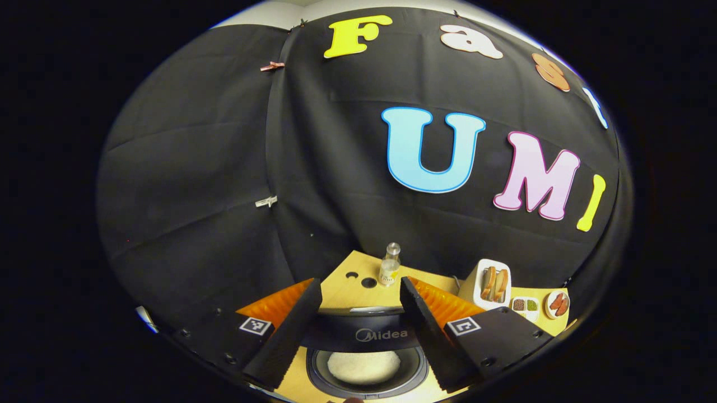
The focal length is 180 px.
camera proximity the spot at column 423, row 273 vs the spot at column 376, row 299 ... the spot at column 376, row 299
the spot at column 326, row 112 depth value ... 58.8cm
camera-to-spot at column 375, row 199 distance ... 65.6cm
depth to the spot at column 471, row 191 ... 50.9cm
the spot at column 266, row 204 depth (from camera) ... 74.0cm
